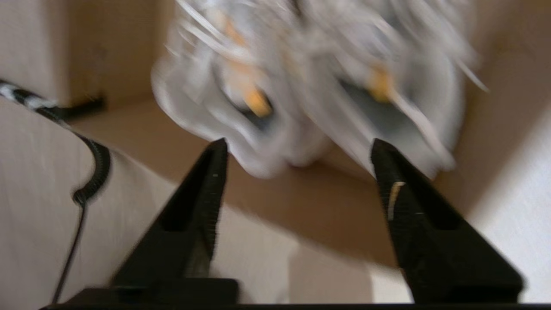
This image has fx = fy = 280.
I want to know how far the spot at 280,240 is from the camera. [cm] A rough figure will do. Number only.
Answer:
40
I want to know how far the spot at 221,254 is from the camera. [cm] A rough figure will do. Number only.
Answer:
46
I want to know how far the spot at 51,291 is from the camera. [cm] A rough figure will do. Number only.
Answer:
67
